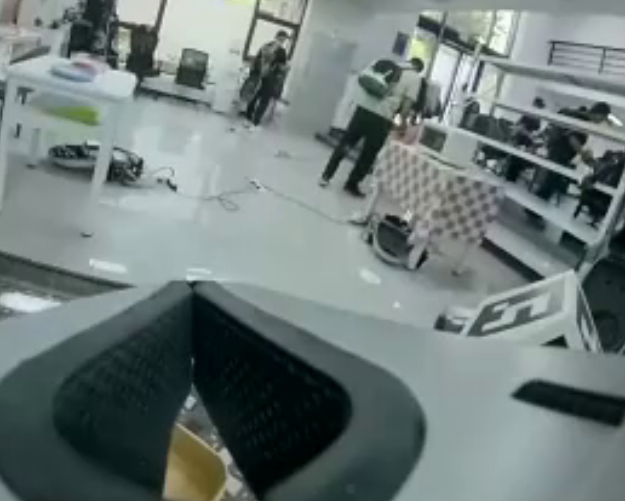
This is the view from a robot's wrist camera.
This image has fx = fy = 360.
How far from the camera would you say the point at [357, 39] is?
about 15.9 feet
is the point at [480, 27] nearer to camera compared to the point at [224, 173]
no
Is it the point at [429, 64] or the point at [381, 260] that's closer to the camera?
the point at [381, 260]
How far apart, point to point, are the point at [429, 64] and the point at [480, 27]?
about 4.0 feet
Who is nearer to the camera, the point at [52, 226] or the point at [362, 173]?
the point at [52, 226]
